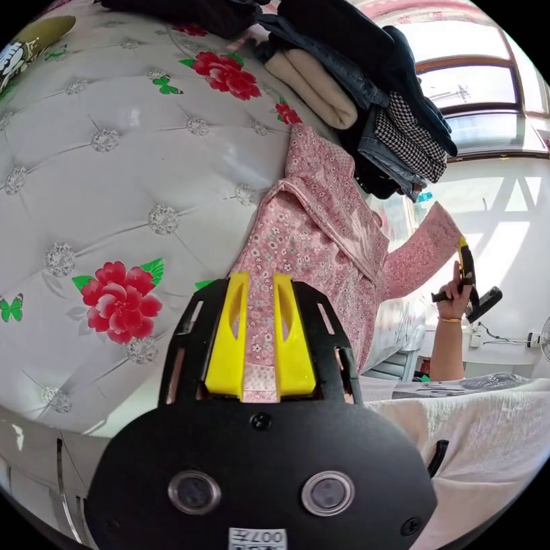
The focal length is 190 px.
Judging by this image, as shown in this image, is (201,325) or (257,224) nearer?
(201,325)

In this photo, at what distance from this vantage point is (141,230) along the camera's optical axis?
0.188 metres

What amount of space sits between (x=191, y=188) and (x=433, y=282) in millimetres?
2384

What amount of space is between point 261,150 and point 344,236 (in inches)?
11.47

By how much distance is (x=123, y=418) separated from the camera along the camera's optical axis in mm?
149

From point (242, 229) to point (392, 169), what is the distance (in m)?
0.580

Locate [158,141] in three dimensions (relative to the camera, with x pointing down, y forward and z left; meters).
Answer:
(-0.183, 0.192, 0.157)

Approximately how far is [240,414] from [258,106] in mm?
485

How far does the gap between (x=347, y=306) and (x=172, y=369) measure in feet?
1.564

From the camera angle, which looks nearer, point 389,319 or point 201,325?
point 201,325

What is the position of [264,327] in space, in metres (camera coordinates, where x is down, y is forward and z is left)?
(0.084, 0.298, 0.016)

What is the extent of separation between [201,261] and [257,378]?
201 mm

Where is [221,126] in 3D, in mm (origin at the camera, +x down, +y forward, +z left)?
(-252, 257, 88)

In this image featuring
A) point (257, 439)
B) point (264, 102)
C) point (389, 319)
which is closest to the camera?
point (257, 439)

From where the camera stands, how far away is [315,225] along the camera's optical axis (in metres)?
0.395

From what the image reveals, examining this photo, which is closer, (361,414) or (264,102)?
(361,414)

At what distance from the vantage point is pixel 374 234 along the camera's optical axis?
59.2 centimetres

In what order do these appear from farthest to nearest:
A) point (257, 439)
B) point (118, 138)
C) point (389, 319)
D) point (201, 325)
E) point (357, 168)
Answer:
1. point (389, 319)
2. point (357, 168)
3. point (118, 138)
4. point (201, 325)
5. point (257, 439)

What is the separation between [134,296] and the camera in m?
0.182

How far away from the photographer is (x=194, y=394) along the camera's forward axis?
5.5cm

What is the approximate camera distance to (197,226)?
0.237 metres

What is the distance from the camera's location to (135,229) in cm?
18.4

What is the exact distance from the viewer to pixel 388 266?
66.2 cm
